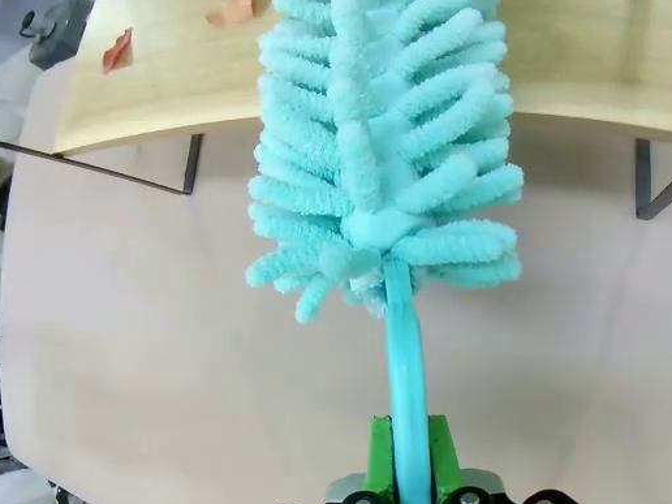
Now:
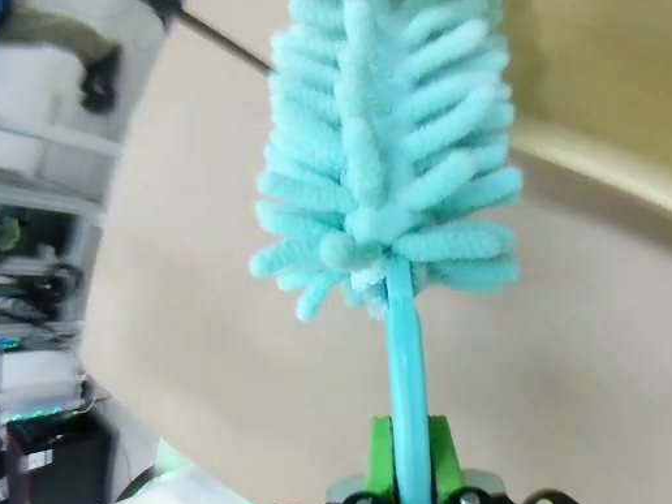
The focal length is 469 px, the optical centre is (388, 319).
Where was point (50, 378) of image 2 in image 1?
[26, 496]
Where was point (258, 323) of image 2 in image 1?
[116, 366]
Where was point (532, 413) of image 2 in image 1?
[341, 378]
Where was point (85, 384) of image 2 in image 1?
[60, 496]
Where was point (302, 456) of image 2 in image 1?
[175, 478]
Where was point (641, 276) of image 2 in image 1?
hidden
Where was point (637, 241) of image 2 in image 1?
hidden
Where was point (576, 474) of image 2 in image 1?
hidden
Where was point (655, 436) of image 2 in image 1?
[472, 367]
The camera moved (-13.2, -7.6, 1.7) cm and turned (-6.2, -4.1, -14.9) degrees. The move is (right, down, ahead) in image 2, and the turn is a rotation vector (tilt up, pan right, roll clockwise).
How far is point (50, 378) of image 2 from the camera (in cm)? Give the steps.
Same point in image 1: (26, 496)
Lens distortion: too large to triangulate
Depth ≈ 172.6 cm
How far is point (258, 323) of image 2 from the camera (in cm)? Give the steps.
Same point in image 1: (116, 366)
Lens distortion: too large to triangulate
Depth ≈ 45.6 cm
